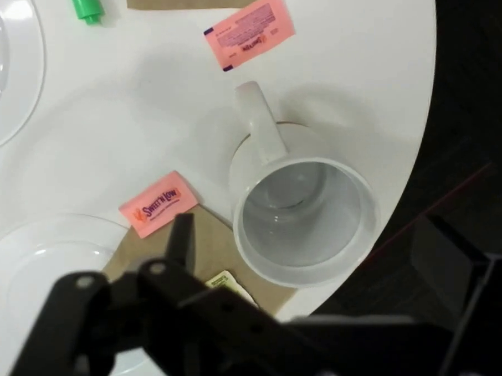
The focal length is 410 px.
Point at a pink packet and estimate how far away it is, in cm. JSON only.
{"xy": [256, 28], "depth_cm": 30.7}
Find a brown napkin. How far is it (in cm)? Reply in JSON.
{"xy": [219, 258], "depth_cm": 37.8}
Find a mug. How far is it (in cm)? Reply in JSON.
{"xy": [305, 208], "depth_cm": 33.6}
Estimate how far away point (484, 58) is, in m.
1.040
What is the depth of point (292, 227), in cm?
32.6
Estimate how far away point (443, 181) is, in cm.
115.4
